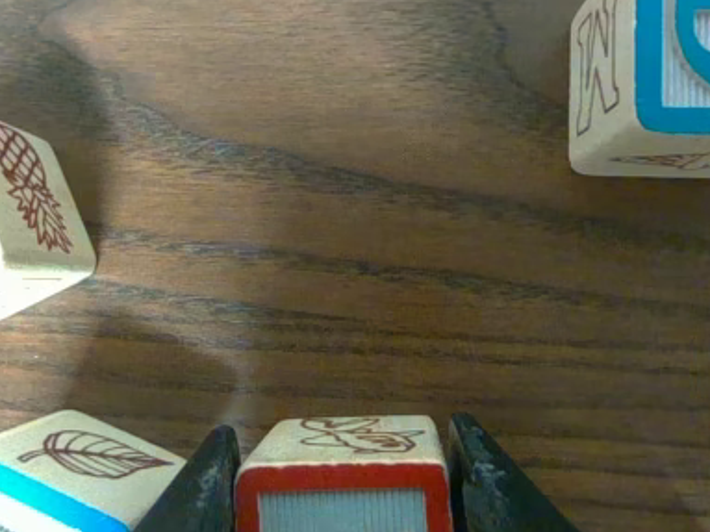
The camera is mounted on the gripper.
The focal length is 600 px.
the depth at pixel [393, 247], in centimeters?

11.3

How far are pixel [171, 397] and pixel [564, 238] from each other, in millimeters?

79

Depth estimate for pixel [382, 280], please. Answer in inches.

4.4

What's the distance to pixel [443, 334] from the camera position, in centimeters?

11.2

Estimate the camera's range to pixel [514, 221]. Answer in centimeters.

11.2

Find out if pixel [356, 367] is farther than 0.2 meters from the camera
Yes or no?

no

